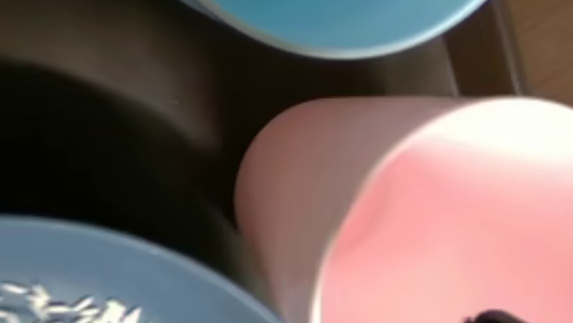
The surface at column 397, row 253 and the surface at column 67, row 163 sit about 3.9 inches from each other.
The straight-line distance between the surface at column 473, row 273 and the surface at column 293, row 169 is 2.3 inches.
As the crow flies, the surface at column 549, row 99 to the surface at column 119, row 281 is 6.2 inches.
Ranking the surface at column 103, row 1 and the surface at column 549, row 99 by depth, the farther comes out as the surface at column 549, row 99.
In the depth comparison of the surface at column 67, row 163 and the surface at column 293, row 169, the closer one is the surface at column 293, row 169.
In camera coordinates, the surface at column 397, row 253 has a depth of 7.8 inches.
